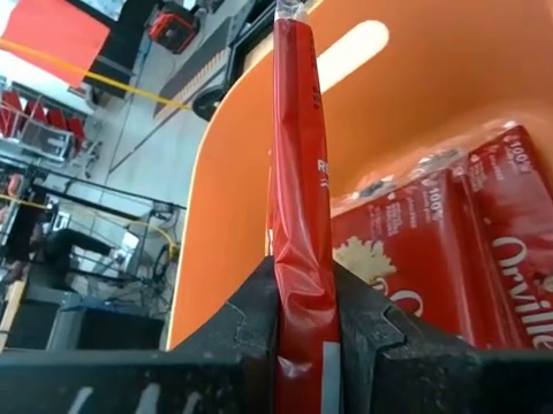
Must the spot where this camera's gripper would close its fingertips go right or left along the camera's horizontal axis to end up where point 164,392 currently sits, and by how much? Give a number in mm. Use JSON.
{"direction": "left", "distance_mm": 18}

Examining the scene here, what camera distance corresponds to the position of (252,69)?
0.22 meters

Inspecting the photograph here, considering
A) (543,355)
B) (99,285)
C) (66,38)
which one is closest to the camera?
(543,355)

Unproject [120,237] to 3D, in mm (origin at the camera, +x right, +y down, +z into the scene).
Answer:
(-1286, 252, 3033)

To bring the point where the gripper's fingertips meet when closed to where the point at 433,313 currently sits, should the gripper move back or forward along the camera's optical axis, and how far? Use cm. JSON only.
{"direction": "forward", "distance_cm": 3.9}

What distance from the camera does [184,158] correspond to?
295.7 cm

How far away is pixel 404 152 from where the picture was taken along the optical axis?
0.24 meters

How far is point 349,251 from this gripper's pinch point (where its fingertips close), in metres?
0.09

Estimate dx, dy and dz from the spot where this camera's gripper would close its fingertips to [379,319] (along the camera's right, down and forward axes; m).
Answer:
(0.011, 0.000, -0.042)

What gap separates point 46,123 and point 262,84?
18.748 ft

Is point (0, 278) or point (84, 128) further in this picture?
point (84, 128)

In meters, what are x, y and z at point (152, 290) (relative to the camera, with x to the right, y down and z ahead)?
(-0.854, 0.576, 2.540)

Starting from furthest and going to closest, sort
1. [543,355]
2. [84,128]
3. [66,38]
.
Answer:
[84,128] → [66,38] → [543,355]

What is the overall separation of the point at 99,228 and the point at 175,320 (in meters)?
3.65

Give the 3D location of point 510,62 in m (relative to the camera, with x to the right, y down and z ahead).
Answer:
(0.109, -0.067, 0.175)

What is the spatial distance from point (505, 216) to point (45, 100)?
5.90 metres

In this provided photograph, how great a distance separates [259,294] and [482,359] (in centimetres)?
4.7

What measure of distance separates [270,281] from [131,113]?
5176 mm

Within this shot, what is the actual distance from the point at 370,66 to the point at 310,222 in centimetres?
14.8

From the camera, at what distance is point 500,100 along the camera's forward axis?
19.7cm

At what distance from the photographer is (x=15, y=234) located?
7.824 feet

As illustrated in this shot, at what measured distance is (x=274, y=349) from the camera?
6.5 centimetres

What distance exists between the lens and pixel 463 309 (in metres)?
0.14

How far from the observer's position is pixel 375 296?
0.08 metres

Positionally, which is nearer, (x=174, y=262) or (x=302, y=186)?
(x=302, y=186)

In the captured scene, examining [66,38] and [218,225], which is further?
[66,38]

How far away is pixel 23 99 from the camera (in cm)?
472.1
